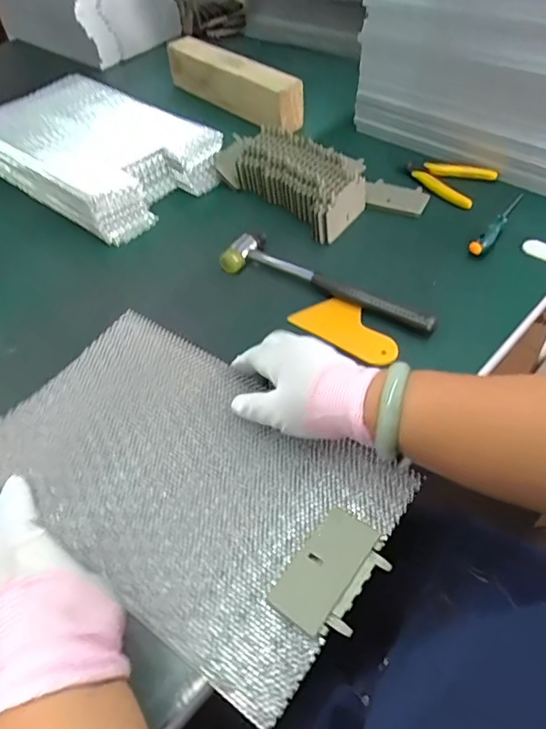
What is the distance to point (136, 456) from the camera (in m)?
0.450

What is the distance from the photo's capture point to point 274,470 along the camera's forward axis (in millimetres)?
429

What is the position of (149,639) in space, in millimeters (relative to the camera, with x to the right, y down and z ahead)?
(-83, 185, 360)

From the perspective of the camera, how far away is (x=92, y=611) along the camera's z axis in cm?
27.2

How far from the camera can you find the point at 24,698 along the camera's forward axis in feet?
0.750

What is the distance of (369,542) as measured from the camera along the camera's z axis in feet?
1.249

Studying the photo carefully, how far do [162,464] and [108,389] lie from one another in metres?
0.101

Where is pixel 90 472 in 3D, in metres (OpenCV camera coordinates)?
(-0.152, 0.090, 0.447)

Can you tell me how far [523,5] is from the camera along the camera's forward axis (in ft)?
1.766

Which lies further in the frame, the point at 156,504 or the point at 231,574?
the point at 156,504

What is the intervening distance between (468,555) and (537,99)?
0.480 m

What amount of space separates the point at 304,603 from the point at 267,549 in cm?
4.6

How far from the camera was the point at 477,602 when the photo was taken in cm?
39.8

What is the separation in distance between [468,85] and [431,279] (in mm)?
223

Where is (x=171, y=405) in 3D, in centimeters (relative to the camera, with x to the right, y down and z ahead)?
(-9.0, 3.7, 47.6)

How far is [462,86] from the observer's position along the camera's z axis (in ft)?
2.036

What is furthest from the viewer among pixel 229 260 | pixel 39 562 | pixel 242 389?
pixel 229 260

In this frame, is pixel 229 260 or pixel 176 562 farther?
pixel 229 260

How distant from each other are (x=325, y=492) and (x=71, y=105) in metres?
0.677

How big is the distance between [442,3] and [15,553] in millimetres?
664

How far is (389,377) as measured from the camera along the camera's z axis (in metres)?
0.392

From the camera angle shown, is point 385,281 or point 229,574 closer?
point 229,574

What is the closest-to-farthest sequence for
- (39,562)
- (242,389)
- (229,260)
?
1. (39,562)
2. (242,389)
3. (229,260)
